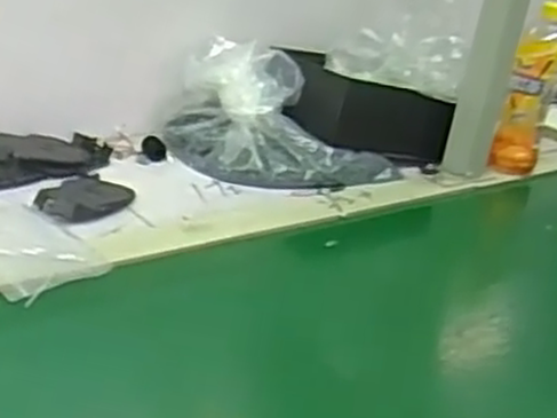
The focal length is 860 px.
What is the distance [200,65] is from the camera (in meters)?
1.037

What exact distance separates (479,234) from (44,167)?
21.81 inches

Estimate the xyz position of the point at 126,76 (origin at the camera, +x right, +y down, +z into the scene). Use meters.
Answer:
(-0.191, -0.167, 1.074)

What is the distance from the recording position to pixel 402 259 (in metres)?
1.063

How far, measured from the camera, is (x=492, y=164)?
1.159 meters

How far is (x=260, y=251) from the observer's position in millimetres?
1016

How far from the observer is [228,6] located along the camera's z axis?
1.110 m

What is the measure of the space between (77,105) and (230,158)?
0.211 meters

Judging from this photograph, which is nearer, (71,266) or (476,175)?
(71,266)

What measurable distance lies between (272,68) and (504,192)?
0.346 m

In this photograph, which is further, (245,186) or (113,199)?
(245,186)

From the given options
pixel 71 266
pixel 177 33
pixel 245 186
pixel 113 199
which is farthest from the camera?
pixel 177 33

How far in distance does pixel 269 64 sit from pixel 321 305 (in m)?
0.307

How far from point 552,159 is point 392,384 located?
1.555 ft

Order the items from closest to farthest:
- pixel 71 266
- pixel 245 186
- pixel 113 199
pixel 71 266, pixel 113 199, pixel 245 186

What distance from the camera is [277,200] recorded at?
3.175 ft

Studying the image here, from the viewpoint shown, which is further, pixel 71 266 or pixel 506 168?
pixel 506 168

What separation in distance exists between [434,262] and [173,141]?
0.355 m

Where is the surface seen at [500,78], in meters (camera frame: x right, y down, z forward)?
(0.266, -0.157, 1.060)

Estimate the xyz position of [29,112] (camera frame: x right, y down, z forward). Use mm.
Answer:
(-306, -118, 1041)

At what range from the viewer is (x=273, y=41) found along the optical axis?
3.717 feet

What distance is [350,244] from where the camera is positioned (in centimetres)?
104.6

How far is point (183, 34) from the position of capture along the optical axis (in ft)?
3.587
